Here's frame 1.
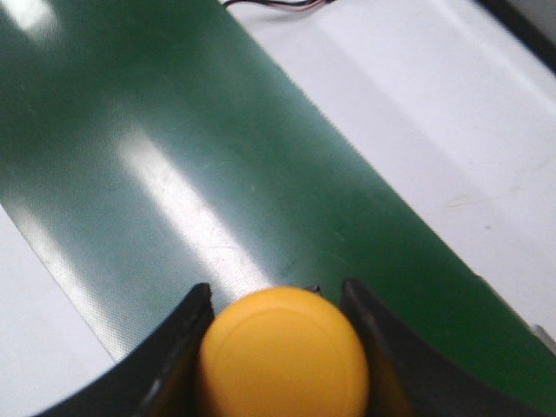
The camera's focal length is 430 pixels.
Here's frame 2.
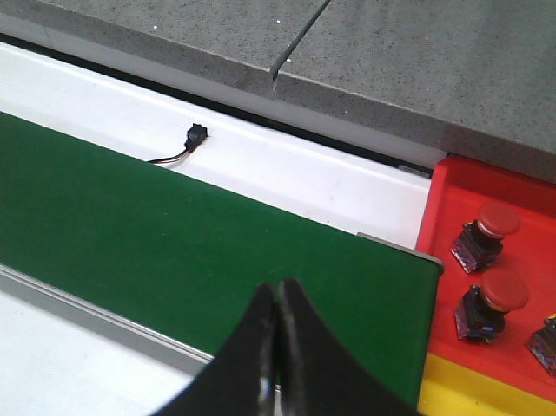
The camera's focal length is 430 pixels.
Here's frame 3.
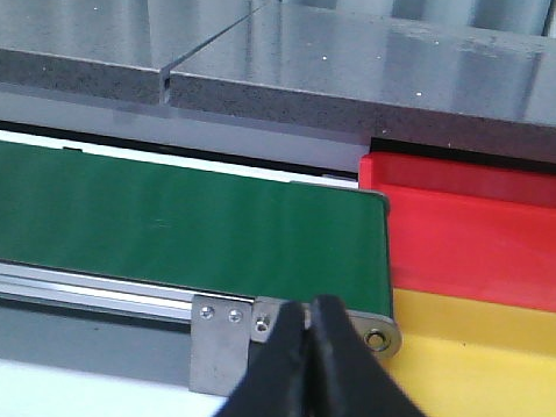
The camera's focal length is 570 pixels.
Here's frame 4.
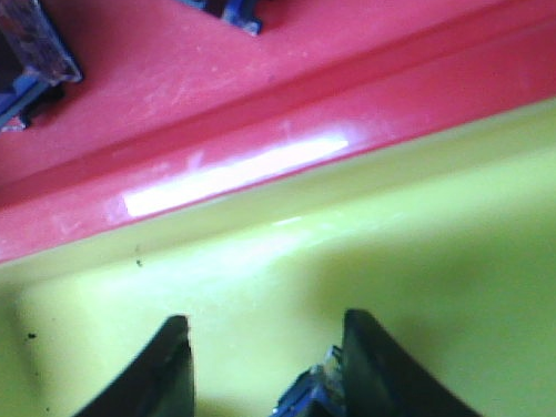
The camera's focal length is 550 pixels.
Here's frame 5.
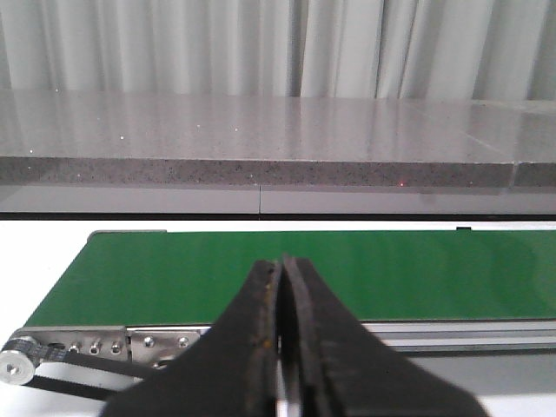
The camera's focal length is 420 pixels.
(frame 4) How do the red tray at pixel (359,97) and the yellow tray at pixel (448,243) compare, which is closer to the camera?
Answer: red tray
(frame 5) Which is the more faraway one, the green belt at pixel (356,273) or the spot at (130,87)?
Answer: spot at (130,87)
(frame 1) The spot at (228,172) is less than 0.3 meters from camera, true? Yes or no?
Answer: Yes.
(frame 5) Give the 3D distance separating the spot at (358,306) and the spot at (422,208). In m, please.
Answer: 0.367
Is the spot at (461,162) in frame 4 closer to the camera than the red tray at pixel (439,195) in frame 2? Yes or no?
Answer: Yes.
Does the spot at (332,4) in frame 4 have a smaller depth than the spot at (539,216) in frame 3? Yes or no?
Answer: Yes.
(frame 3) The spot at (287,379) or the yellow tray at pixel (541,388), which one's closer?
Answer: spot at (287,379)
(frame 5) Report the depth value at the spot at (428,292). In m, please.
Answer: 0.356
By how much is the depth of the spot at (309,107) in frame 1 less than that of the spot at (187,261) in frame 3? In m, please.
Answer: 0.119
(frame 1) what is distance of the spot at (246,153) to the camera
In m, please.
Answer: 0.211
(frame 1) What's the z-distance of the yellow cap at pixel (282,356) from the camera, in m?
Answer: 0.087
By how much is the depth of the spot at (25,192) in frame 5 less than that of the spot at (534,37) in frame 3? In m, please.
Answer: 0.413
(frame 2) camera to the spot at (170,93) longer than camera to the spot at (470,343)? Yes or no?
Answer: Yes.
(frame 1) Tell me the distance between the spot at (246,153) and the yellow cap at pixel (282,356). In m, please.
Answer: 0.136
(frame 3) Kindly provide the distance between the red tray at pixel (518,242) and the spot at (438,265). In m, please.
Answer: 0.100
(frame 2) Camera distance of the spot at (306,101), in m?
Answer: 0.513
